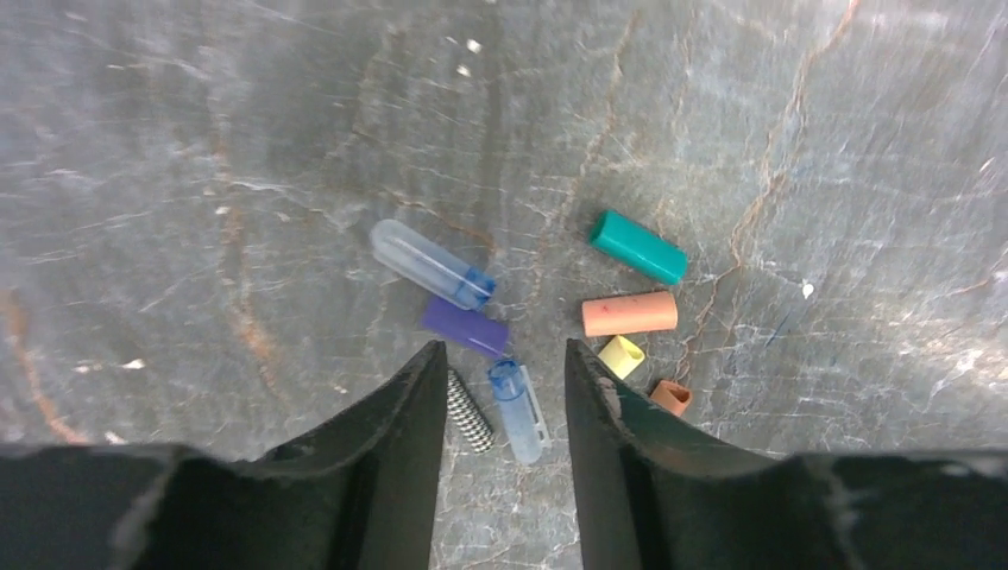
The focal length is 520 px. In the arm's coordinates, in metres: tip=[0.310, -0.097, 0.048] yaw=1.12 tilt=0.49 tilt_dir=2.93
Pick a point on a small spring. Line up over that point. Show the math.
Small spring: at (467, 416)
Where the gripper would land: (518, 300)
Offset right in the image ≈ -0.019 m
Offset up in the image ≈ -0.048 m
Image right, in the arm's axes = (cos(yaw), sin(yaw)) = (cos(1.12), sin(1.12)) = (0.436, 0.900)
Image up, in the arm's axes = (-sin(yaw), cos(yaw)) = (-0.900, 0.436)
Move = offset right × image right + offset up × image up = -0.019 × (0.436, 0.900) + (-0.048) × (-0.900, 0.436) = (0.035, -0.038) m
New position = tip + move = (0.310, -0.097) + (0.035, -0.038) = (0.345, -0.135) m
Distance to move = √(0.035² + (-0.038)²) = 0.052 m
Lined up before the move (within 0.02 m)? 0.052 ≥ 0.02, so no
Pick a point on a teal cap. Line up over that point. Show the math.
Teal cap: at (621, 236)
Where the gripper would land: (518, 300)
Offset right in the image ≈ 0.033 m
Offset up in the image ≈ 0.027 m
Image right, in the arm's axes = (cos(yaw), sin(yaw)) = (cos(1.12), sin(1.12)) = (0.436, 0.900)
Image up, in the arm's axes = (-sin(yaw), cos(yaw)) = (-0.900, 0.436)
Move = offset right × image right + offset up × image up = 0.033 × (0.436, 0.900) + 0.027 × (-0.900, 0.436) = (-0.010, 0.041) m
New position = tip + move = (0.310, -0.097) + (-0.010, 0.041) = (0.300, -0.056) m
Distance to move = √((-0.010)² + 0.041²) = 0.042 m
Lined up before the move (within 0.02 m)? 0.042 ≥ 0.02, so no
